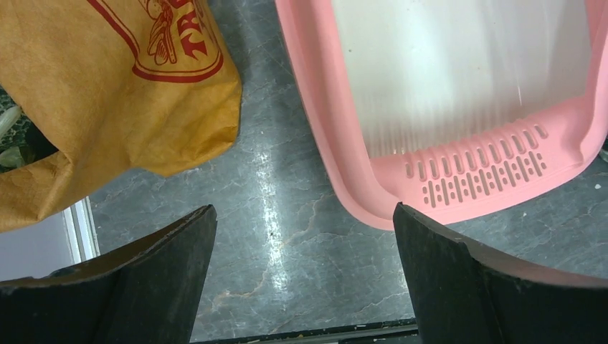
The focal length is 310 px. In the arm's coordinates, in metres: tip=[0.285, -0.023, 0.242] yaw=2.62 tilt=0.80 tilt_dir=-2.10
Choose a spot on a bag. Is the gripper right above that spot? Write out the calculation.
Bag: pixel (119, 74)
Spot straight below the gripper: (304, 173)
Gap right in the picture ≈ -0.110 m
Gap up in the picture ≈ 0.075 m
Picture right, in the arm's axes = (cos(yaw), sin(yaw)) = (cos(2.62), sin(2.62)) = (-0.867, 0.498)
Picture up, in the arm's axes = (-sin(yaw), cos(yaw)) = (-0.498, -0.867)
Move = gap right * picture right + gap up * picture up = -0.110 * (-0.867, 0.498) + 0.075 * (-0.498, -0.867) = (0.058, -0.120) m
Goal = tip + move = (0.285, -0.023) + (0.058, -0.120) = (0.343, -0.143) m
Distance to move = sqrt(0.058^2 + (-0.120)^2) = 0.133 m
Lined up (within 0.02 m)? 0.133 >= 0.02, so no
